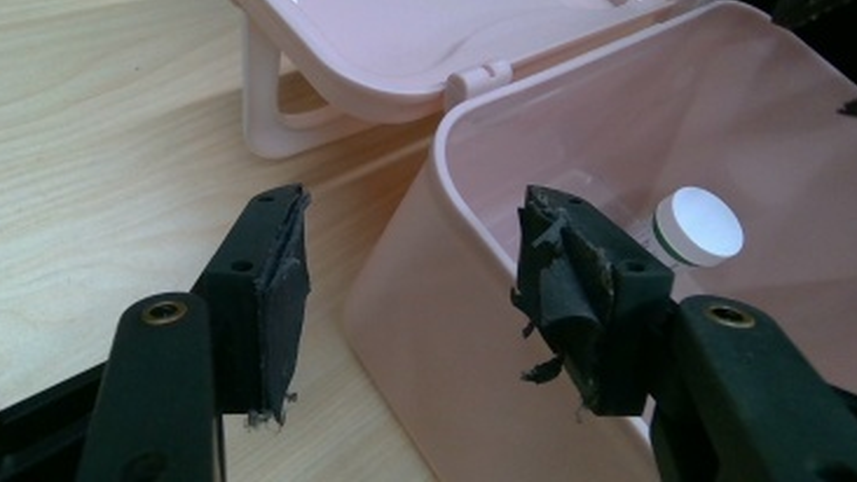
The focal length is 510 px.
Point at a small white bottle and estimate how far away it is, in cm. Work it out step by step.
Location: (691, 235)
Edge pixels: (662, 201), (717, 261)
Size in pixels = √((717 − 662)² + (261 − 201)²) = 81 px
Actual size ≈ 3.8 cm
Depth = focal length × actual size ÷ size in pixels = 510 × 3.8 ÷ 81 = 23.9 cm
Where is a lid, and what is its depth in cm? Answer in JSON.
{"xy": [394, 3], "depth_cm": 22.8}
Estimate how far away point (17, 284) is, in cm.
20.2
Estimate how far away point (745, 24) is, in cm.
23.5
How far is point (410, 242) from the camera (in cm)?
15.4
